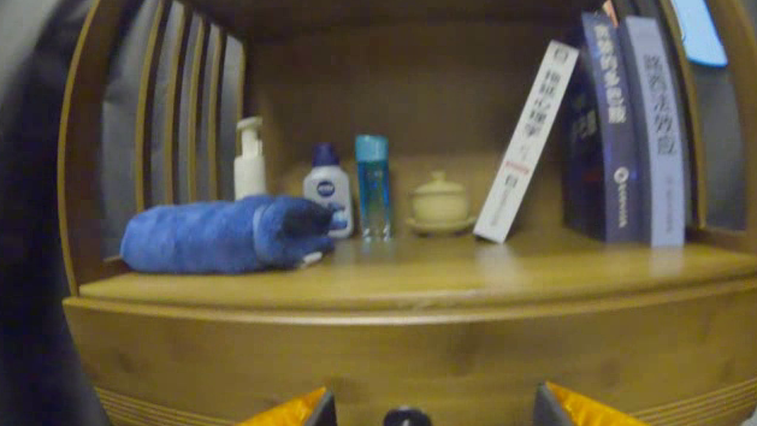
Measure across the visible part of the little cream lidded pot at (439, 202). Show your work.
Real size: about 6.7 cm
Edge pixels: (410, 203), (469, 203)
Size in pixels = 469 - 410 = 59 px
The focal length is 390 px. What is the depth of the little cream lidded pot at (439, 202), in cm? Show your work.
Distance = focal length * real size / size in pixels = 390 * 6.7 / 59 = 44.3 cm
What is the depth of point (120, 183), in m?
0.530
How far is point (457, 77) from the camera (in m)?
0.522
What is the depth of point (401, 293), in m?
0.216
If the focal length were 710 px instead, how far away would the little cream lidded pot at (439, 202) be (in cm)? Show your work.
Distance = focal length * real size / size in pixels = 710 * 6.7 / 59 = 80.6 cm
